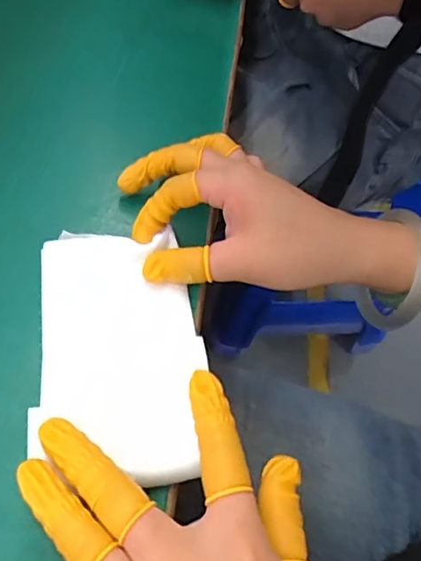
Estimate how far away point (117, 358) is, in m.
0.275
